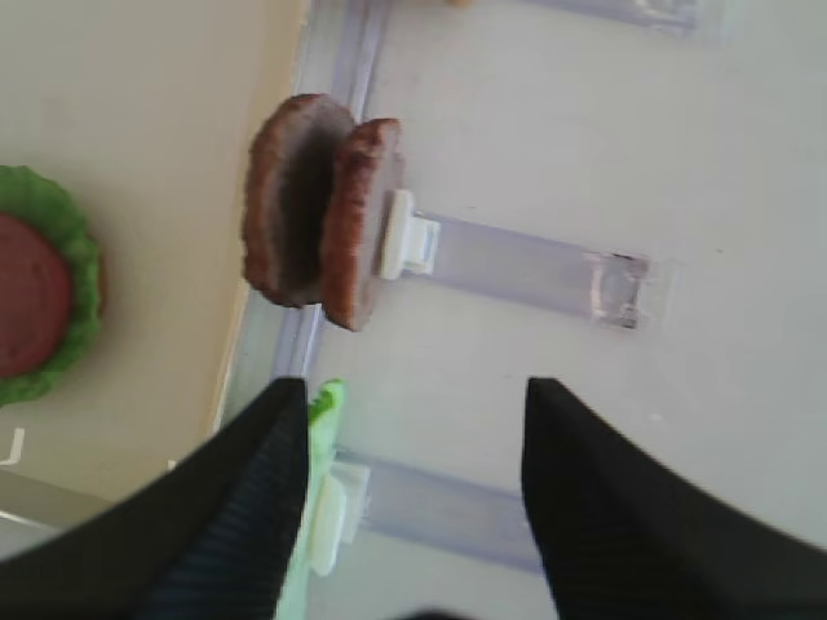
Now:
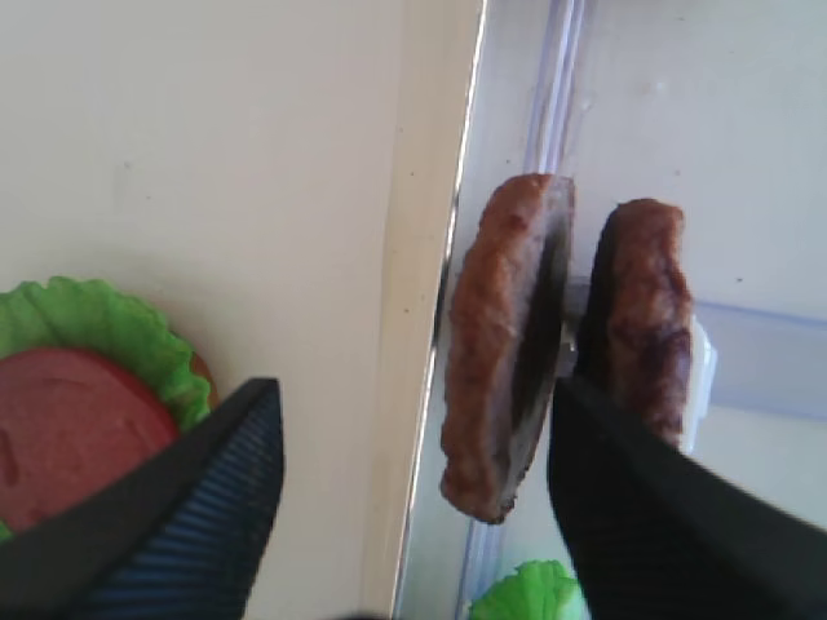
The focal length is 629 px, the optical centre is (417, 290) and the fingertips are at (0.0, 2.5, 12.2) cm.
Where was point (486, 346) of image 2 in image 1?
[264, 162]
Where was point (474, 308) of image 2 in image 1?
[262, 144]
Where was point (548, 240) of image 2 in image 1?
[315, 123]
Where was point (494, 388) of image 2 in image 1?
[267, 185]
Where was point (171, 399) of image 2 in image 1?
[69, 256]
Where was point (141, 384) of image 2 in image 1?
[48, 242]
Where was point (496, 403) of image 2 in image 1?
[269, 196]
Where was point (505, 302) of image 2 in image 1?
[278, 140]
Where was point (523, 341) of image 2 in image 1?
[292, 169]
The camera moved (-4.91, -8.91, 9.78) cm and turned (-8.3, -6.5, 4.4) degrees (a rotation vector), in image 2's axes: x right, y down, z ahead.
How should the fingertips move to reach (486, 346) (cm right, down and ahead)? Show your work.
Match in image 1: (264, 162)
Lens distortion: small
Corrected for the turn = (264, 162) rotated by (8.3, 6.5, -4.4) degrees = (320, 77)
Parallax in y = 77 - 346 = -269 px
Pixels from centre = 77 - 290 = -213 px
Depth = (focal length * move down - pixels from centre * move ahead) / parallax = (629 * (-8.91) - (-213) * 9.78) / (-269) = (-5604.39 - (-2083.14)) / (-269) = -3521.25 / (-269) = 13.1 cm
Right of the camera = (x - centre x) * depth / focal length = (486 - 417) * 13.1 / 629 = 1.4 cm
Down from the camera = (y - centre y) * depth / focal length = (346 - 290) * 13.1 / 629 = 1.2 cm
From the fingertips = (right, down, depth) - fingertips = (1.4, 1.2, 13.1) - (0.0, 2.5, 12.2) = (1.4, -1.3, 0.9) cm
Would the fingertips close on that exact spot? maybe
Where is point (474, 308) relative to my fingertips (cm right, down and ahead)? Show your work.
Match in image 1: (262, 144)
Lens distortion: small
Corrected for the turn = (262, 144) rotated by (8.3, 6.5, -4.4) degrees = (316, 59)
Parallax in y = 59 - 308 = -249 px
Pixels from centre = 59 - 290 = -231 px
Depth = (focal length * move down - pixels from centre * move ahead) / parallax = (629 * (-8.91) - (-231) * 9.78) / (-249) = (-5604.39 - (-2259.18)) / (-249) = -3345.21 / (-249) = 13.4 cm
Right of the camera = (x - centre x) * depth / focal length = (474 - 417) * 13.4 / 629 = 1.2 cm
Down from the camera = (y - centre y) * depth / focal length = (308 - 290) * 13.4 / 629 = 0.4 cm
From the fingertips = (right, down, depth) - fingertips = (1.2, 0.4, 13.4) - (0.0, 2.5, 12.2) = (1.2, -2.1, 1.2) cm
Would the fingertips close on that exact spot? no
